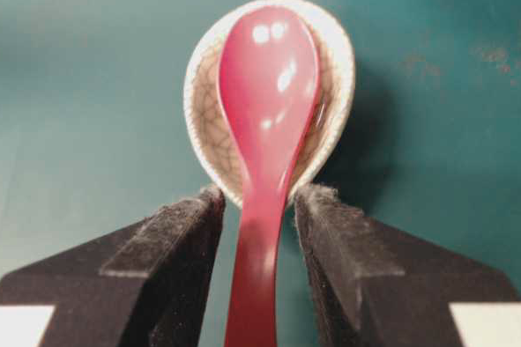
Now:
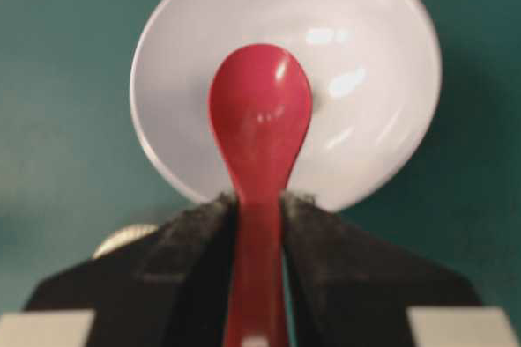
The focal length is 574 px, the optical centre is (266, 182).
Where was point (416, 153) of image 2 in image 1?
out of view
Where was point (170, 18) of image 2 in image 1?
out of view
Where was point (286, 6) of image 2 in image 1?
out of view
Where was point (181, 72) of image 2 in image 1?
out of view
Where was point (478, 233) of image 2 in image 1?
out of view
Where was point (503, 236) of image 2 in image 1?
out of view
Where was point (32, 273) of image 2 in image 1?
[117, 92]
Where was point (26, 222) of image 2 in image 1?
[116, 41]
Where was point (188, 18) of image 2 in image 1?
out of view
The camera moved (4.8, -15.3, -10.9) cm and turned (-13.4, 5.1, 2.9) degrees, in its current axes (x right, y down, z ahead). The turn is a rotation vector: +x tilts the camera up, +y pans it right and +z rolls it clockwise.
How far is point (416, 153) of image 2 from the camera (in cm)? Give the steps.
Match in image 1: out of view, so can't triangulate
Depth by eye ≈ 33.6 cm
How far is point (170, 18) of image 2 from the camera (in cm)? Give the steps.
Match in image 1: out of view, so can't triangulate
Depth by eye ≈ 32.6 cm
